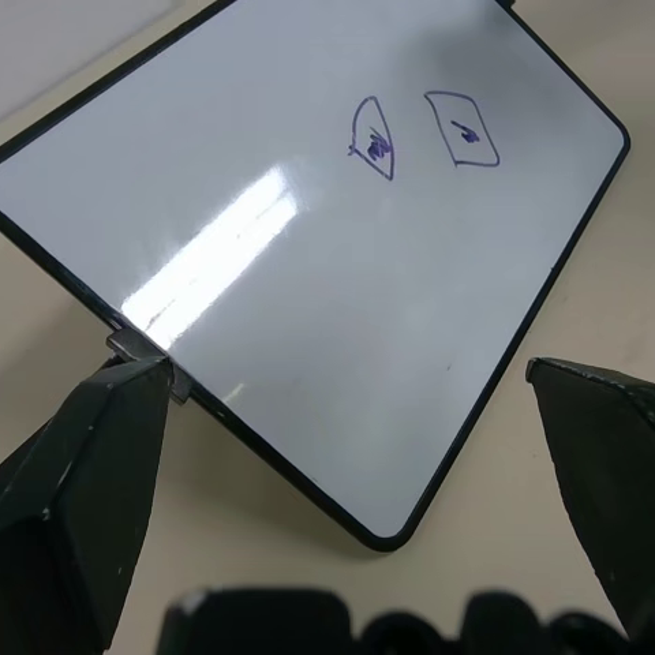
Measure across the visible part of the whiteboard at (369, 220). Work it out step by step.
True size ~ 19.2 cm
Edges: (162, 41), (513, 344)
Size in pixels = sqrt((513 - 162)**2 + (344 - 41)**2) = 464 px
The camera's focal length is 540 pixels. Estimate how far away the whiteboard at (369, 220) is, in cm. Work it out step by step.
Distance = focal length * true size / size in pixels = 540 * 19.2 / 464 = 22.3 cm
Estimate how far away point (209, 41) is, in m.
0.218
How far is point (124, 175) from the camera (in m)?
0.190
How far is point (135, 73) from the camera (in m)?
0.201
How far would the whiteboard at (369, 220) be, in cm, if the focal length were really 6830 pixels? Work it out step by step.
Distance = focal length * true size / size in pixels = 6830 * 19.2 / 464 = 282.6 cm
